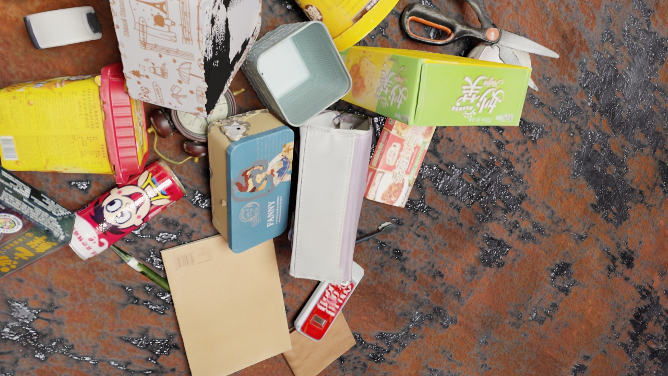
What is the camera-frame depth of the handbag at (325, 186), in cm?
62.8
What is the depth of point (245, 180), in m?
0.556
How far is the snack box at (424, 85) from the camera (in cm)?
58.8
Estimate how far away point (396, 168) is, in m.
0.711
